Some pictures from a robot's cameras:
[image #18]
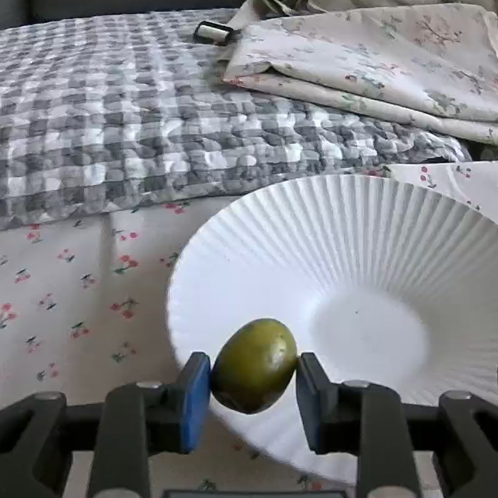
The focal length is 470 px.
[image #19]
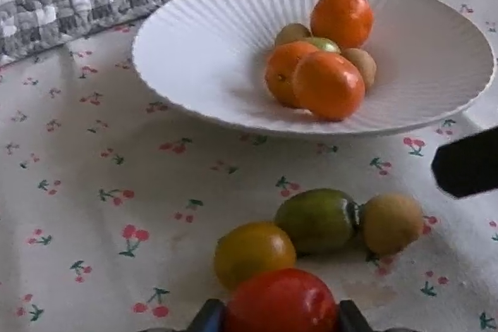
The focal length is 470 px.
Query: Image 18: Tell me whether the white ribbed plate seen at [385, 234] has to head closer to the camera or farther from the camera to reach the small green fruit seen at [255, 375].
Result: closer
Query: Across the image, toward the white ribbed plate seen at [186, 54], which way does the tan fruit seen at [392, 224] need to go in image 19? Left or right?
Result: left
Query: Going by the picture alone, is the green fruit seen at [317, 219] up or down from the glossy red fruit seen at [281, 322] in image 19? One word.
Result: up
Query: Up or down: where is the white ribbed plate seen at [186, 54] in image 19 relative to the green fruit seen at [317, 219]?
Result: up
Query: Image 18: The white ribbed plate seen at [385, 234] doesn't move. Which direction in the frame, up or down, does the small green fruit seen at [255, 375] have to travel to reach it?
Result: up
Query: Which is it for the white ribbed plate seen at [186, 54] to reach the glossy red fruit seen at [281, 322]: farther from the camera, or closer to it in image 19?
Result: closer
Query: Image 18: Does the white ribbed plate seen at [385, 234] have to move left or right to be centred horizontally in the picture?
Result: left
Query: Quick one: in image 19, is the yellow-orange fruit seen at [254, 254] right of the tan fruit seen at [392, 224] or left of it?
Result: left
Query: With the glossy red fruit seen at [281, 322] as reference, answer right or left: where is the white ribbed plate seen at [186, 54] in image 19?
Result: left
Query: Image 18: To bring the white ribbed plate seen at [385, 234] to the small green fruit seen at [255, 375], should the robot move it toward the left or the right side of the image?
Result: left
